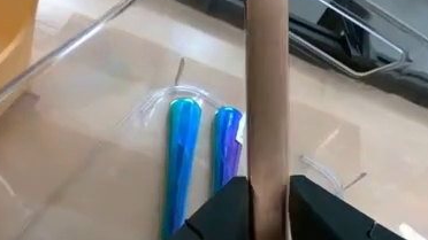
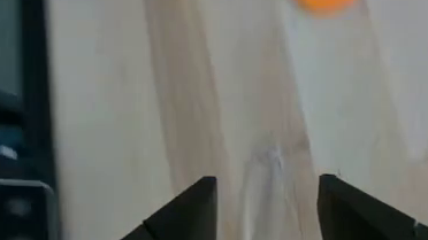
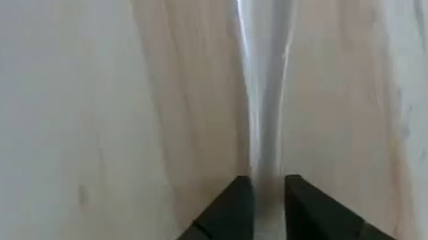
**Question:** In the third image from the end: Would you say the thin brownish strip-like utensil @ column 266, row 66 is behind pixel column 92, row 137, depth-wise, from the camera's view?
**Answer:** Nope

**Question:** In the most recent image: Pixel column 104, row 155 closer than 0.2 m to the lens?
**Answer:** Yep

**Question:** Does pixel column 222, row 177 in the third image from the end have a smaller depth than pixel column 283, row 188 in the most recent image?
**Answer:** Nope

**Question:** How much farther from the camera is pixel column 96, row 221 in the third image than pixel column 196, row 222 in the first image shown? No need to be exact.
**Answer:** 0.03 m

